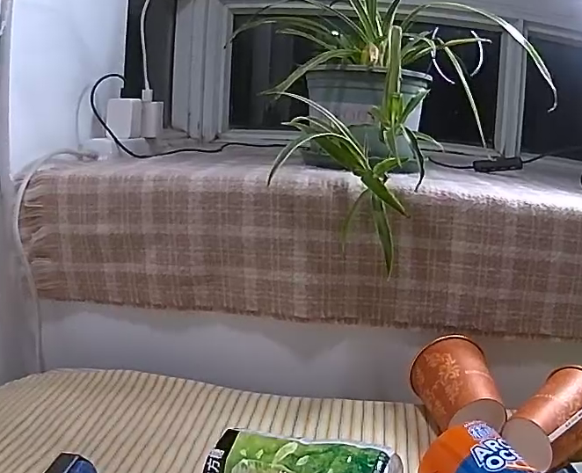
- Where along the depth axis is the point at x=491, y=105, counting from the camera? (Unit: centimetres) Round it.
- 121 cm.
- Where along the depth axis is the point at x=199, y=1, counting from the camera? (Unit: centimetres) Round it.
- 117 cm.
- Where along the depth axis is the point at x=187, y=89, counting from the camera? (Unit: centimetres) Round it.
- 121 cm.
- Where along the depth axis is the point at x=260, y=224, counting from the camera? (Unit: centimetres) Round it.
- 50 cm.
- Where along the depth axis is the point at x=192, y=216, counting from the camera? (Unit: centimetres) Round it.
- 51 cm.
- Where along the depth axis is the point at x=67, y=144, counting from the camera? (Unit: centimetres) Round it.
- 65 cm.
